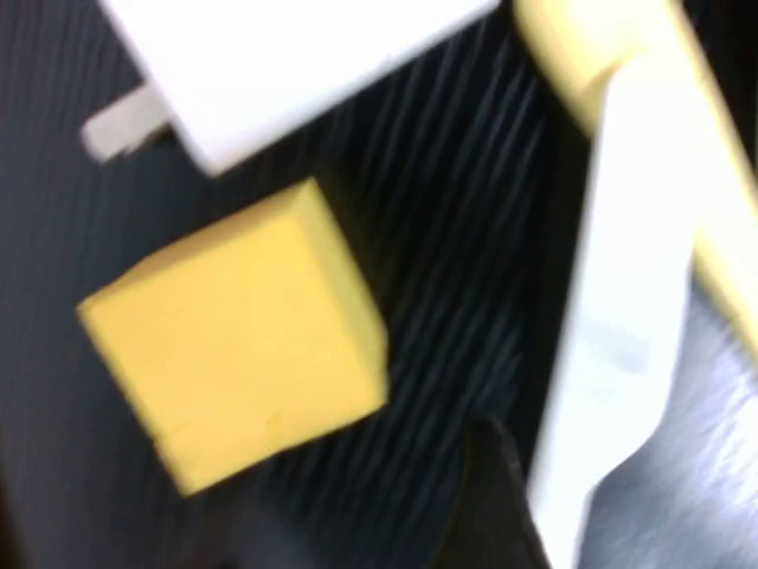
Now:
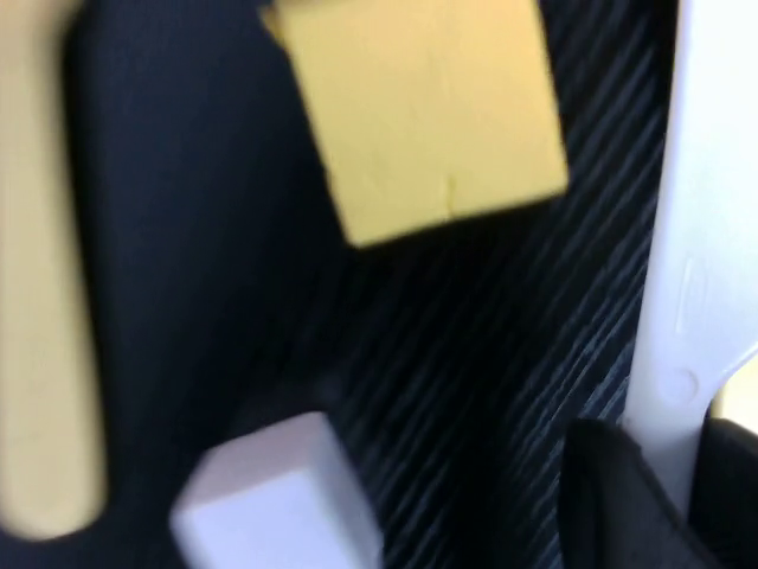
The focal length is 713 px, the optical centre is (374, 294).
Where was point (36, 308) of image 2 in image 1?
out of view
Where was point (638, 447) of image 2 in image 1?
on the gripper
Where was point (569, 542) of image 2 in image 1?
on the gripper
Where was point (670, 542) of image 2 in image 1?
on the gripper
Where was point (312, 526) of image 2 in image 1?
out of view
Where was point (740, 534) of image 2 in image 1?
on the gripper
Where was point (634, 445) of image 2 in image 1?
on the gripper
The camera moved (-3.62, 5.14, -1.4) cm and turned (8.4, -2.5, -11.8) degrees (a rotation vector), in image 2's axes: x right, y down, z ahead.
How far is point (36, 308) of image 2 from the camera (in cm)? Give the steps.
Same point in image 1: out of view, so can't triangulate
Depth by eye ≈ 16.8 cm
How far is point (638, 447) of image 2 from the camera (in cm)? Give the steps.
Same point in image 1: it moves with the camera, so can't triangulate
Depth by eye ≈ 10.1 cm
